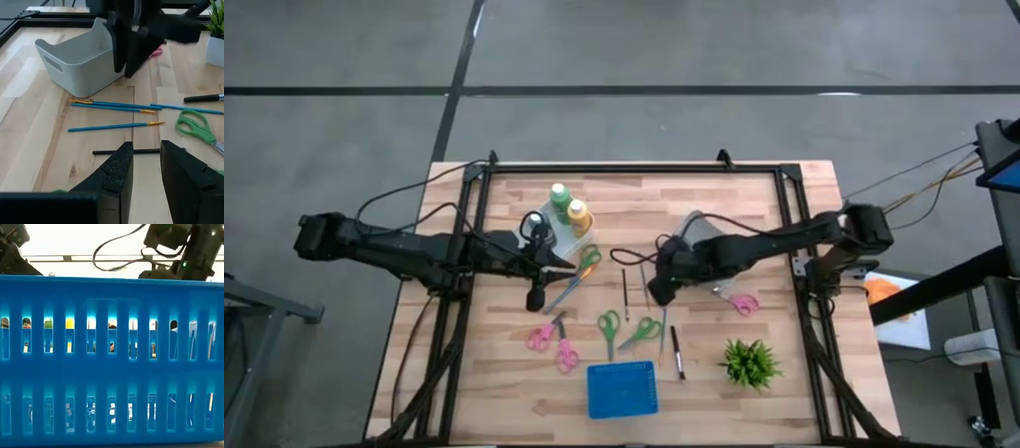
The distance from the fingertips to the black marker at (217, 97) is three hundred twenty-four millimetres.
